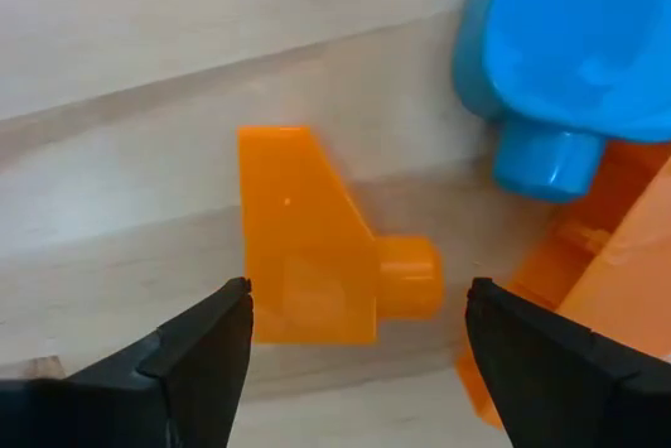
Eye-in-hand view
Query: Suppose the image is rotated 180 degrees. Which of the blue block at pixel column 584, row 81 or the orange block at pixel column 309, row 266 would end up nearer the top edge?
Result: the orange block
Query: If the image is given a quarter turn counterclockwise, would the orange block at pixel column 309, row 266 end up below or above the blue block at pixel column 584, row 81?
Result: below
Query: A gripper sweeps horizontally across the image from the left edge to the right edge. Which does it pass first, the blue block at pixel column 584, row 81 or the orange block at pixel column 309, row 266?
Result: the orange block
Query: If this photo were flipped upside down, would the orange block at pixel column 309, row 266 appear above the blue block at pixel column 584, row 81?
Result: yes
